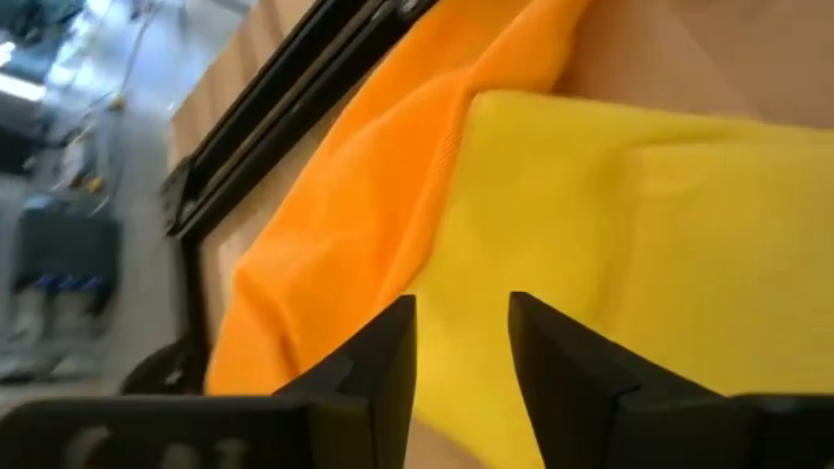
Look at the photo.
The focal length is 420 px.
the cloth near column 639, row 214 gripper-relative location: 8 cm right, 1 cm up, 6 cm forward
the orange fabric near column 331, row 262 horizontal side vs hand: left
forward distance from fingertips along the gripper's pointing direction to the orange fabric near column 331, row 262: 14 cm
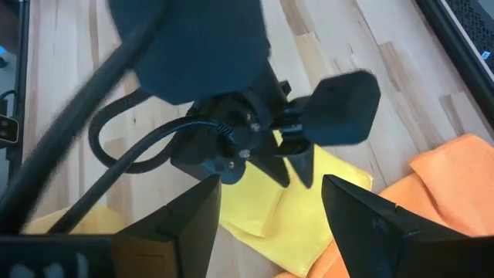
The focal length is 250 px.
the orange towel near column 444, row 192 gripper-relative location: 24 cm right, 12 cm down, 18 cm forward
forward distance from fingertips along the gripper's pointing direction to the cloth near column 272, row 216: 19 cm
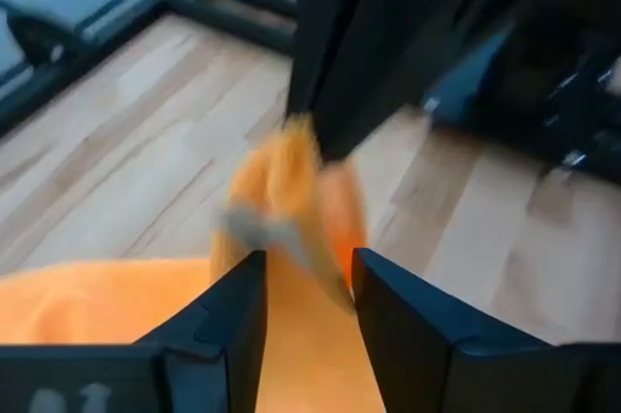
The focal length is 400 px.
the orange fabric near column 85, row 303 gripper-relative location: 13 cm left, 9 cm down, 11 cm forward
